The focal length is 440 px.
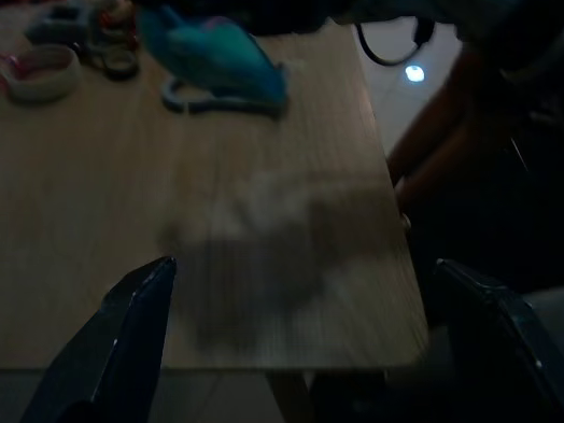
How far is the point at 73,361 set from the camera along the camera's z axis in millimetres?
70

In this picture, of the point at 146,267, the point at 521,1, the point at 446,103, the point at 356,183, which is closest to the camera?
the point at 146,267

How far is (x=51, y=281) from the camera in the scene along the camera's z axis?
326mm

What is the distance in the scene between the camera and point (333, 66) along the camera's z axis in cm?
53.1

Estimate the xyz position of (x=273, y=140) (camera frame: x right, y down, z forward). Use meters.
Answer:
(-0.007, -0.070, 0.433)

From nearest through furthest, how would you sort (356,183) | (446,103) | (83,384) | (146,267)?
1. (83,384)
2. (146,267)
3. (356,183)
4. (446,103)

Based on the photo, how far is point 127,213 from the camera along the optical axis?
0.371 meters

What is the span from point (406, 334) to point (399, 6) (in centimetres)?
21.1

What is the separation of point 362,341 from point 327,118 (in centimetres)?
24.8

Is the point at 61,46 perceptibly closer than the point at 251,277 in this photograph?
No

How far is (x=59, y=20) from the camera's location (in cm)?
53.5

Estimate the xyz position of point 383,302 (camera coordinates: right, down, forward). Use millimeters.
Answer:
(72, 64, 307)

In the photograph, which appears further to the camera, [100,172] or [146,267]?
[100,172]

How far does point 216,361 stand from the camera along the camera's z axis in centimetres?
28.0

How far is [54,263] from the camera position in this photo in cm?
33.7

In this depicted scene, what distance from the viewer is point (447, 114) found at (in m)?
1.035

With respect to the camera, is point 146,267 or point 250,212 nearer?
point 146,267

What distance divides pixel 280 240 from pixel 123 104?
0.261 m

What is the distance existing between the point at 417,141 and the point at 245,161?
0.824 meters

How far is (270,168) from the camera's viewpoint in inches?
15.92

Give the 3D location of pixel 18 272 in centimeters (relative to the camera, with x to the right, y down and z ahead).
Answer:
(-20.2, 4.7, 33.2)

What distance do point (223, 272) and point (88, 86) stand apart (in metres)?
0.321
